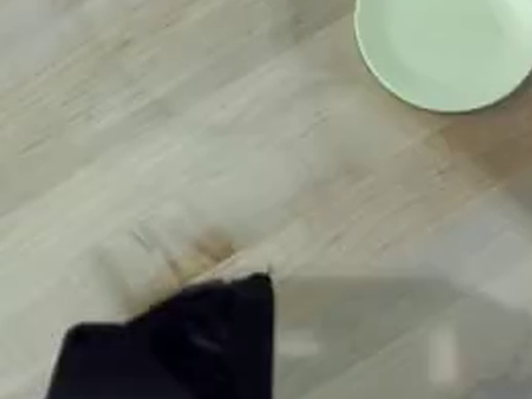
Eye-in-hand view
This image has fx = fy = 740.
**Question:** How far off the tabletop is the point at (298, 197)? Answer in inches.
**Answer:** 0.0 in

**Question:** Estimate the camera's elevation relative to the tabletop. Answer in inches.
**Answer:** 17.1 in

